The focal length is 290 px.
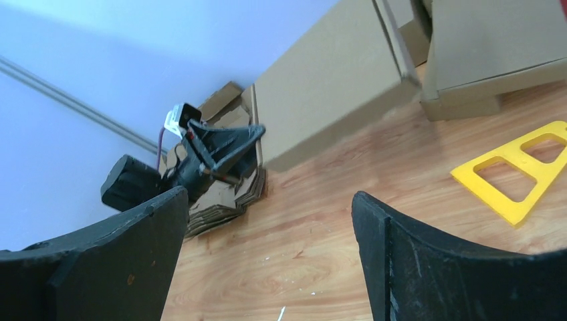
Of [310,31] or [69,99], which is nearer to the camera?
[310,31]

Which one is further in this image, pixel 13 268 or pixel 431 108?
pixel 431 108

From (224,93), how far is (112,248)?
802 millimetres

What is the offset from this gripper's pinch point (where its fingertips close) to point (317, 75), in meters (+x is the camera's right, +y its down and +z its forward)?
(0.046, -0.109, 0.164)

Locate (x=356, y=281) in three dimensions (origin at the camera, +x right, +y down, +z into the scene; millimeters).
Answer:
(109, 175, 409)

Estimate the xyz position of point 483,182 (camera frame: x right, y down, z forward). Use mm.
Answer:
(250, 29, 351)

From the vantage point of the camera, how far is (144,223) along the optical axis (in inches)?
4.00

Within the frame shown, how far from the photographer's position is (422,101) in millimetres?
425

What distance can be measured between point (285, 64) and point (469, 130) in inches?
11.05

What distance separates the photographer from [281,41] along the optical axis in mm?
735

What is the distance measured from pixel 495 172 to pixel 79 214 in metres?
0.998

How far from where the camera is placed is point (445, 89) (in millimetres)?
368

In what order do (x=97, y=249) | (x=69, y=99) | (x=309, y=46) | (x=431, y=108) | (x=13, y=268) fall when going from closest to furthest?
(x=13, y=268) < (x=97, y=249) < (x=309, y=46) < (x=431, y=108) < (x=69, y=99)

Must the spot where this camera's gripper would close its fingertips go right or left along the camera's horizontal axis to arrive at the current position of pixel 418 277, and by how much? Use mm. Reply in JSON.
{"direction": "right", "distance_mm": 42}

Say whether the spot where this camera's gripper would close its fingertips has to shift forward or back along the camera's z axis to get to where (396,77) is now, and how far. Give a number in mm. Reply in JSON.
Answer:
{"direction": "forward", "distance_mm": 90}

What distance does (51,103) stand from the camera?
2.898 ft

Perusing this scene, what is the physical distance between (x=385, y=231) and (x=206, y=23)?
0.742 m

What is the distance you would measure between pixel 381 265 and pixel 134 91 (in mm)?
966

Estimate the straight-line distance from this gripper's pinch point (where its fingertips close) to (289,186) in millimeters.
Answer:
449

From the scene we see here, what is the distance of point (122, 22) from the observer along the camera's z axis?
2.347ft

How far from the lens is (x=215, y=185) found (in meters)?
0.729

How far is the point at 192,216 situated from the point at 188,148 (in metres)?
0.290

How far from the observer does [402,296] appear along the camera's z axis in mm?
84

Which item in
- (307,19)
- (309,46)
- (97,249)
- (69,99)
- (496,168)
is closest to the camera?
(97,249)

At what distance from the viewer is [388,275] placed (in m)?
0.096

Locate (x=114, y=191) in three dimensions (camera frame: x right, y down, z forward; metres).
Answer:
(-0.217, 0.043, 0.371)

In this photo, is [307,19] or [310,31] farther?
[307,19]
